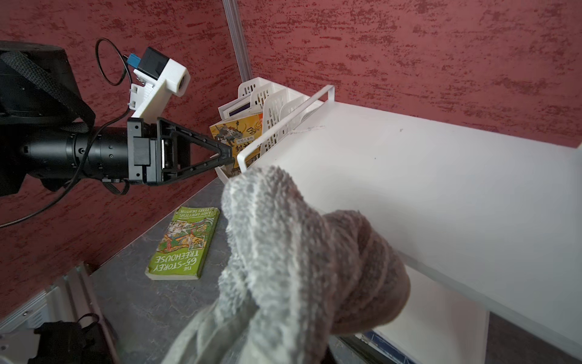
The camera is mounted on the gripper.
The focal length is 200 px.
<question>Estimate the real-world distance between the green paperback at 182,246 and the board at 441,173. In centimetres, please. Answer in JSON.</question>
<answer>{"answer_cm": 59.3}</answer>
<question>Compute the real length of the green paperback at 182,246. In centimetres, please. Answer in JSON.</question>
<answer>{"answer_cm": 19.7}</answer>
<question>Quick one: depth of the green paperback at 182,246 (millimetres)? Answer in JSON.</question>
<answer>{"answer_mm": 559}</answer>
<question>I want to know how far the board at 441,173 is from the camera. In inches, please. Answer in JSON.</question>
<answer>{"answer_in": 8.0}</answer>
